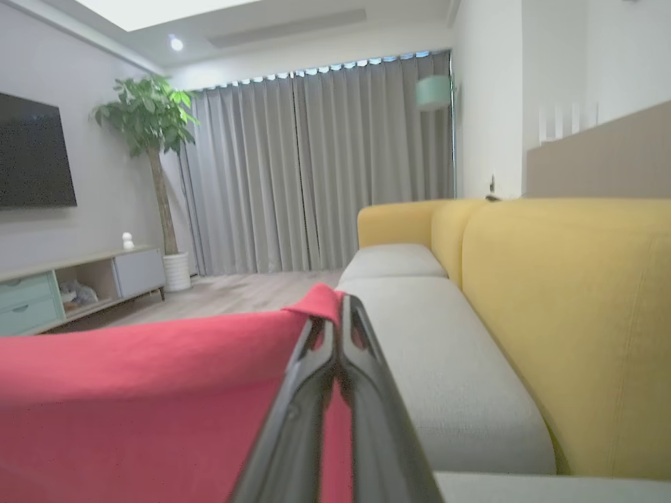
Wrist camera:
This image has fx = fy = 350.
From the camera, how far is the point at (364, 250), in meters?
About 2.602 m.
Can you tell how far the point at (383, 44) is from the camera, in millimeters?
Around 3451 mm.
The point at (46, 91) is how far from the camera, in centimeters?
Close to 245.5 cm.
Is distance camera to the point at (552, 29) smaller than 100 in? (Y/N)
Y
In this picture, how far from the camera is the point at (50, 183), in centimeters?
It's roughly 229.9 cm from the lens.
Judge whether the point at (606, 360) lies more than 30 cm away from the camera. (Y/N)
Y
